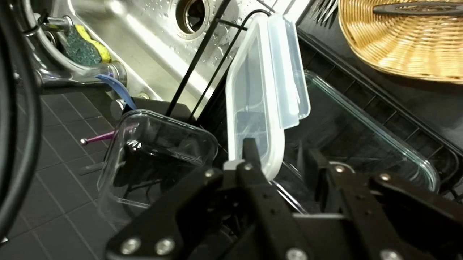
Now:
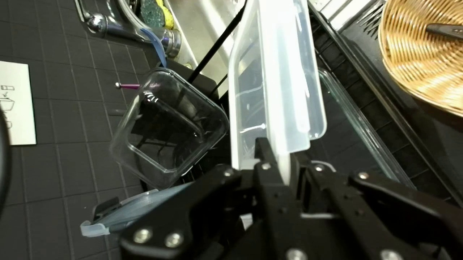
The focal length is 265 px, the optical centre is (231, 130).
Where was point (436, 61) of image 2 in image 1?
[389, 37]
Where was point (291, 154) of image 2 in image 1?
moved
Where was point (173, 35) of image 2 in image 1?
[115, 68]
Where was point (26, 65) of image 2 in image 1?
out of view
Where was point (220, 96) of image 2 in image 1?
[196, 118]
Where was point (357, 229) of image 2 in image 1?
on the gripper
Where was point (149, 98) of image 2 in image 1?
[134, 147]
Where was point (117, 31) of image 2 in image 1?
[55, 83]
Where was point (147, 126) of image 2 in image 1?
[133, 173]
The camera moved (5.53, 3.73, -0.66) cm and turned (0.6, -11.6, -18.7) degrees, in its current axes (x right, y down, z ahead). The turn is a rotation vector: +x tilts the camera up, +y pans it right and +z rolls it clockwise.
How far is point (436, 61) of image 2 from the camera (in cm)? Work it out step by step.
In image 1: (389, 37)
Lens distortion: small
Without the rotation = (389, 37) rotated by (-0.6, 11.6, 18.7) degrees = (498, 99)
Disparity in x = 498 - 436 = 62 px
Pixels from centre = 498 - 231 = 267 px
Depth = (focal length * move right - pixels from centre * move ahead) / disparity = (265 * 5.53 - 267 * (-0.66)) / 62 = (1465.45 - (-176.22)) / 62 = 1641.67 / 62 = 26.5 cm
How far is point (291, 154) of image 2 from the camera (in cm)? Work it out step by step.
In image 1: it moved, so can't triangulate
Depth by eye: about 15.1 cm
